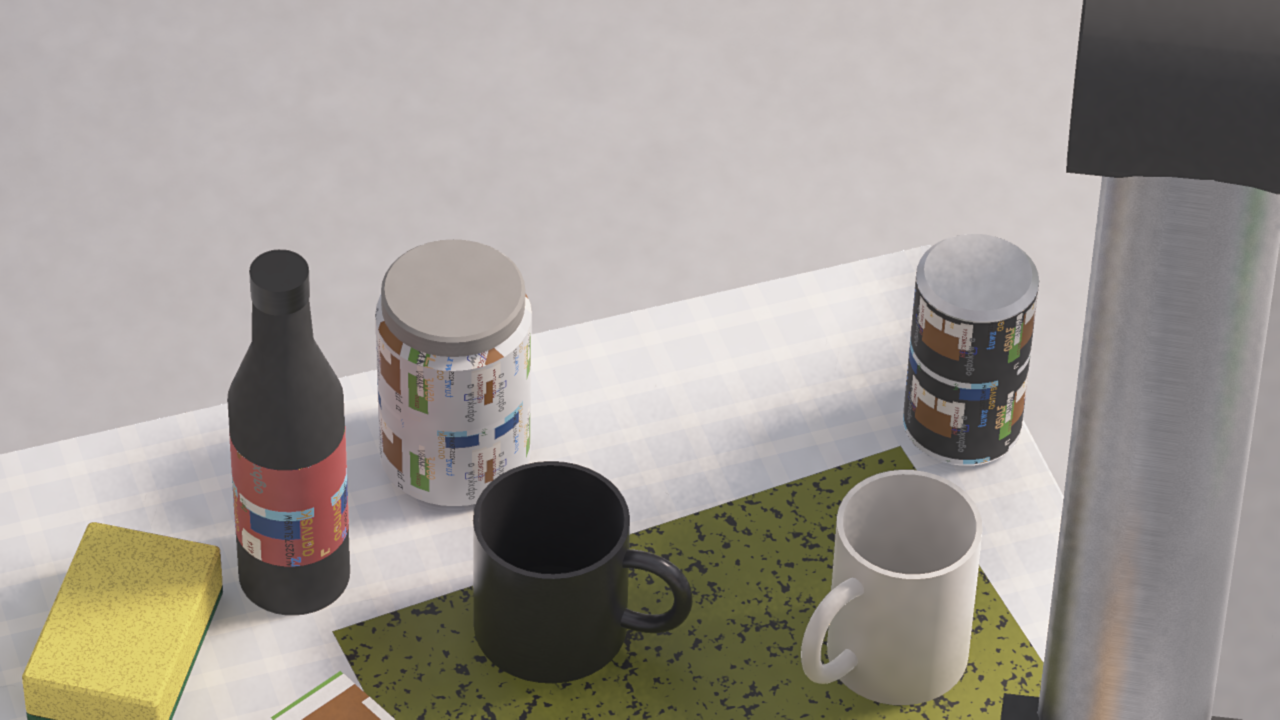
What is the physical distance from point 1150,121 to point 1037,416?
1.482 meters

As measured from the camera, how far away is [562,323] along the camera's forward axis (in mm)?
3541

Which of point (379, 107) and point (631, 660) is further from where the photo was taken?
point (379, 107)

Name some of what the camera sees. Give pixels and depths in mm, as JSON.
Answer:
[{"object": "bottle", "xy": [288, 450], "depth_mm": 2377}, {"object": "sponge", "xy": [123, 627], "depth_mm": 2416}]

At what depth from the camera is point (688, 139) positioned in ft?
12.083

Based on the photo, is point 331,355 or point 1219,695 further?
point 331,355

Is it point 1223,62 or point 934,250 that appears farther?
point 934,250

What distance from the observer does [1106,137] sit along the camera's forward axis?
201.8 centimetres

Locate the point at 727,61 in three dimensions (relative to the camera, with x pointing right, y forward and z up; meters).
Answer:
(0.071, 3.746, 0.241)

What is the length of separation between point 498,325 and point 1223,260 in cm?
50.4

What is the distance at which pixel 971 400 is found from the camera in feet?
8.243

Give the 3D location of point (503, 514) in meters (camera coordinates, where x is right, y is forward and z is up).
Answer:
(-0.072, 2.449, -0.081)

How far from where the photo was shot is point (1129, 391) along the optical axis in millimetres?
2103

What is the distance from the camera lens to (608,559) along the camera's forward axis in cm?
239.1

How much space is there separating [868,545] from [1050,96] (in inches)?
52.43

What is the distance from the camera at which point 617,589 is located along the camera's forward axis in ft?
7.933

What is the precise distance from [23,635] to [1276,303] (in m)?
0.801

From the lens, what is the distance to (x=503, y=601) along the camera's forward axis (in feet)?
7.897
